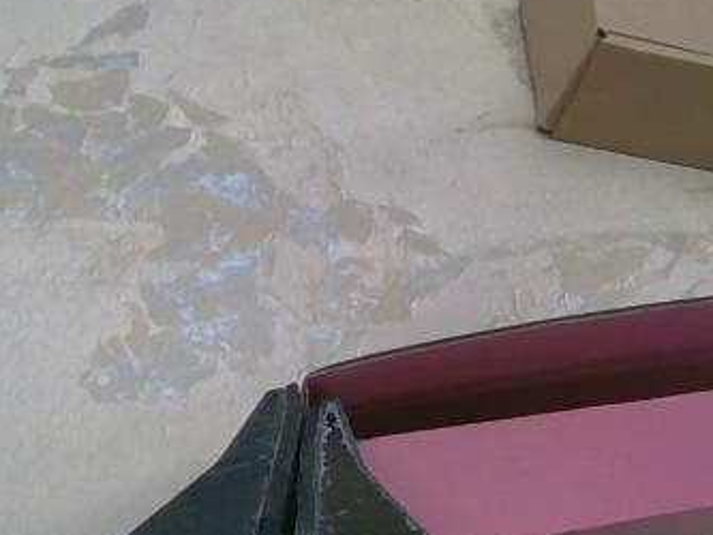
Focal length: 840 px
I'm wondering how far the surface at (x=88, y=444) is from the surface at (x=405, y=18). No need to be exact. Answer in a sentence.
The 3D distance between the surface at (x=405, y=18) and the surface at (x=88, y=444) comes to 23 cm.
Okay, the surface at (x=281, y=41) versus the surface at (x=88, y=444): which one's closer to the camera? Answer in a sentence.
Between the surface at (x=281, y=41) and the surface at (x=88, y=444), the one closer to the camera is the surface at (x=88, y=444).
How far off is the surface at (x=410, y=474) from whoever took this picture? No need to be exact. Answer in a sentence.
From the viewpoint of this photo, the surface at (x=410, y=474) is 15 cm away.
